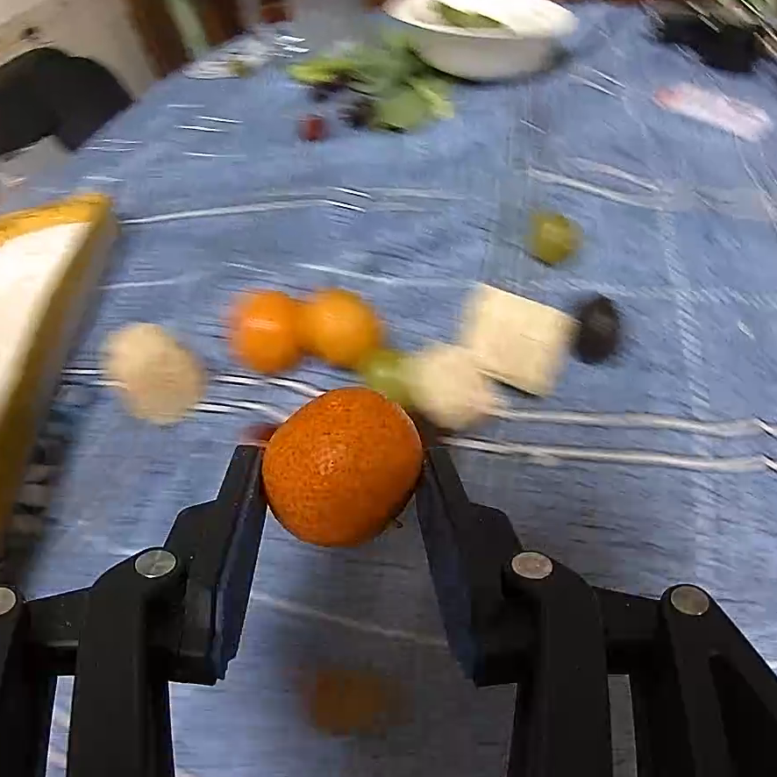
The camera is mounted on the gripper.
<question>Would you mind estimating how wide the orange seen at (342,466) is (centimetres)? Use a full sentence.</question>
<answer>The real width of the orange seen at (342,466) is roughly 3.4 centimetres.</answer>
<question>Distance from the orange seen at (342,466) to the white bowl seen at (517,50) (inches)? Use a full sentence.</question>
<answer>A straight line from the white bowl seen at (517,50) to the orange seen at (342,466) would be 14.8 inches long.</answer>
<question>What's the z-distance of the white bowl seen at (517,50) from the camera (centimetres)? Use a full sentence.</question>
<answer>The white bowl seen at (517,50) sits 36.0 centimetres from the camera.</answer>
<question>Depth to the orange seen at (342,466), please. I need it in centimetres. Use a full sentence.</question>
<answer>From the lens, the orange seen at (342,466) is about 10.0 centimetres away.</answer>
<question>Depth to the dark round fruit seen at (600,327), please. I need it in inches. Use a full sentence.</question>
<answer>The range from the camera to the dark round fruit seen at (600,327) is 7.2 inches.</answer>
